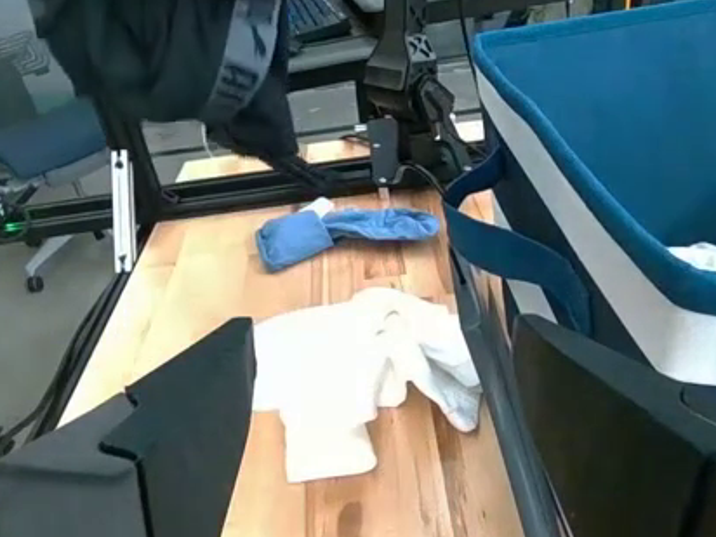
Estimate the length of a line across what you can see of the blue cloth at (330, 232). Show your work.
Actual size ≈ 19.9 cm
Endpoints: (257, 248), (422, 212)
Size in the image = √((422 − 257)² + (248 − 212)²) = 169 px
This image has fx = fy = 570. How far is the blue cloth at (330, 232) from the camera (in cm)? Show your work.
Distance = focal length × actual size / size in the image = 570 × 19.9 / 169 = 67.1 cm
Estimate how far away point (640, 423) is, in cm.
6.8
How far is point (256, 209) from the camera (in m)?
0.791
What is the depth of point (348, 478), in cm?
40.2
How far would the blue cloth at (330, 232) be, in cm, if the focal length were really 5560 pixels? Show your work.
Distance = focal length × actual size / size in the image = 5560 × 19.9 / 169 = 654.7 cm
